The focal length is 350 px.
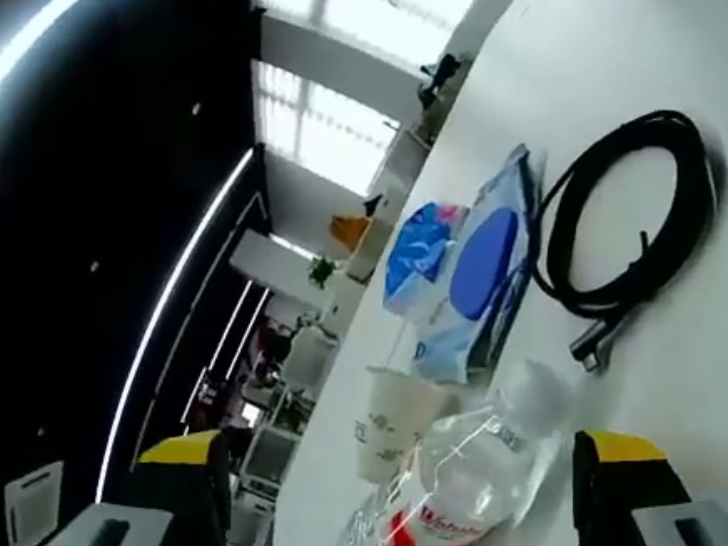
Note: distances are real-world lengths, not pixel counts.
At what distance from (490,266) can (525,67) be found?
1.542 feet

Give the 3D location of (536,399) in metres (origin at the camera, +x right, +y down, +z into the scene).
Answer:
(0.074, 0.056, 0.134)

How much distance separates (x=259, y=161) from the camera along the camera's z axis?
503.4 cm

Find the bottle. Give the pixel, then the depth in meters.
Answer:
(458, 493), 0.130 meters

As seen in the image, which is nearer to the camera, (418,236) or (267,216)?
(418,236)

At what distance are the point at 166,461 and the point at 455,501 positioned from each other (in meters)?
0.118

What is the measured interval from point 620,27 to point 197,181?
4426 millimetres

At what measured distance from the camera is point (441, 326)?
1.038 ft

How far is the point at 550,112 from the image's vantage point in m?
0.329

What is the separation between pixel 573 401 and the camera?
145mm

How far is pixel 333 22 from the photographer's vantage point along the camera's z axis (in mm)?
2472

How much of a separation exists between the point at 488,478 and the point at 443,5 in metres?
2.713

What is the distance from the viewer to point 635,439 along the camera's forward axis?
0.231 feet

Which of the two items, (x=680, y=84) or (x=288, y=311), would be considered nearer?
(x=680, y=84)

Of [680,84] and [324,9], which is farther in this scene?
[324,9]

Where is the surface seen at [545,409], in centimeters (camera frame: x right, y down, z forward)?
(7.9, 6.2, 13.3)

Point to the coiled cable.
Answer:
(623, 224)

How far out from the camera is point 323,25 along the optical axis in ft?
8.348

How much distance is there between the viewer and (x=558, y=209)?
22.0cm
